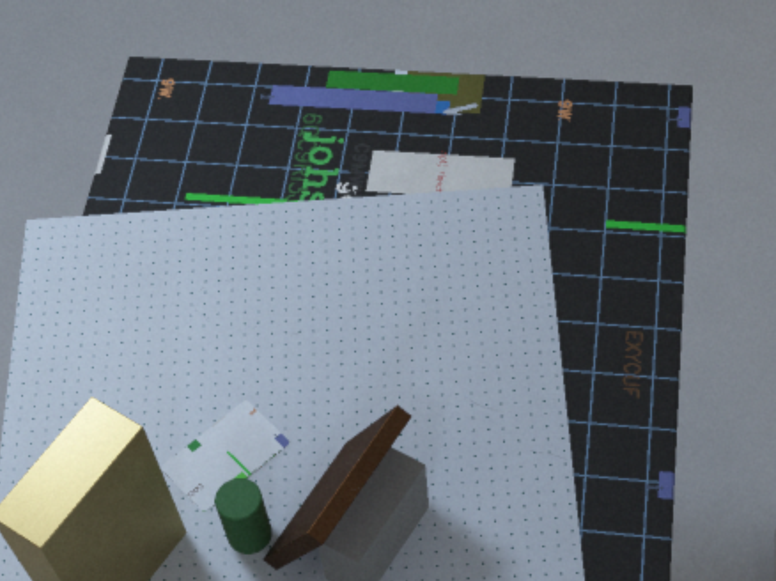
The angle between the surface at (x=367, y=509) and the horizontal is 0 degrees.
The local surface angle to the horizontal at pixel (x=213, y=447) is 0 degrees.
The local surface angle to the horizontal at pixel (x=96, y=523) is 90 degrees.
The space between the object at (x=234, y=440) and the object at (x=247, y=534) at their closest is 21 millimeters.
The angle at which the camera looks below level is 55 degrees.
